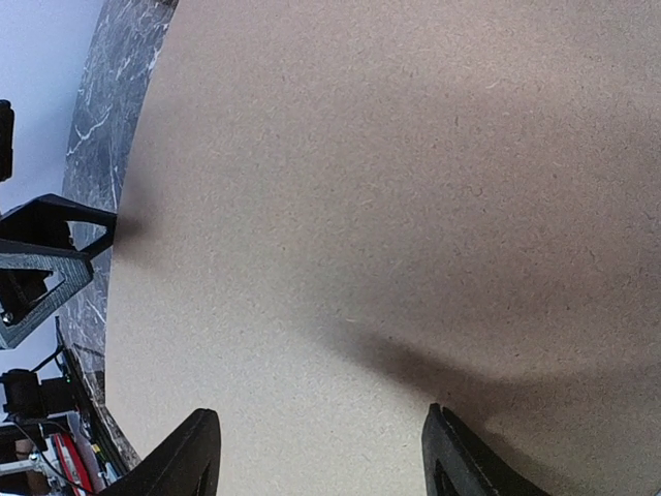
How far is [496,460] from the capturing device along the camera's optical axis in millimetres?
62

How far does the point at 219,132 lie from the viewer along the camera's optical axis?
0.556 feet

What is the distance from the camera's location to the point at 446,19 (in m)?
0.097

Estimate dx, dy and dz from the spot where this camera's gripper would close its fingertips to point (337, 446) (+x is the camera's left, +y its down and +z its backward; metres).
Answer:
(-0.006, 0.025, -0.030)

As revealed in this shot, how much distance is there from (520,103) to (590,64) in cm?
2.6

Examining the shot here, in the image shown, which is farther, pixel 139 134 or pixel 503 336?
pixel 139 134

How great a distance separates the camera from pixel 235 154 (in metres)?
0.159

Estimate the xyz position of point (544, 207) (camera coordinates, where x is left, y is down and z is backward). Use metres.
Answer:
(-0.061, -0.011, -0.083)

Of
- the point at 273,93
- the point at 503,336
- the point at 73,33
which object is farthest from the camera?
the point at 73,33

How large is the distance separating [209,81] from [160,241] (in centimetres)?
10.0

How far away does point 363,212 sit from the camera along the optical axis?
0.386ft

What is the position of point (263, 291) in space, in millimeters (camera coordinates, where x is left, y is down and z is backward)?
(24, 18, -145)

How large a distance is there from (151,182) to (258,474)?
0.616 feet

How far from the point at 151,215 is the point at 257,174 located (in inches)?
4.11

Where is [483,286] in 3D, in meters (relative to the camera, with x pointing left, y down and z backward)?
(-0.047, 0.011, -0.094)

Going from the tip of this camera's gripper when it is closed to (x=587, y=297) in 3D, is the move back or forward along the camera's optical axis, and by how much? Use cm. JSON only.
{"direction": "back", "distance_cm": 1.8}

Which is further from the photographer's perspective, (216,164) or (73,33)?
(73,33)

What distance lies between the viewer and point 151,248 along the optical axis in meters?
0.211

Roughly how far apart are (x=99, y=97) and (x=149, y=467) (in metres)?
0.480

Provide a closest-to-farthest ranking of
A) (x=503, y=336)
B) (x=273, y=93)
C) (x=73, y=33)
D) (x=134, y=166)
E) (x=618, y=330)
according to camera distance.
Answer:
(x=618, y=330), (x=503, y=336), (x=273, y=93), (x=134, y=166), (x=73, y=33)

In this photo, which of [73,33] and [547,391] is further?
[73,33]

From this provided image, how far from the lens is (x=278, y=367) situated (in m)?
0.140

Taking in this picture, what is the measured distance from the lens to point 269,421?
0.145 metres

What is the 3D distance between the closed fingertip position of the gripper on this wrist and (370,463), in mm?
39

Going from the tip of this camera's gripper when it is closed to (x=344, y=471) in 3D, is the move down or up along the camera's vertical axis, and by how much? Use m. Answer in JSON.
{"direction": "down", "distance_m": 0.036}

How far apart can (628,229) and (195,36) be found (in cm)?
24.1

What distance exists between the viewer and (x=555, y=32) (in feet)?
0.250
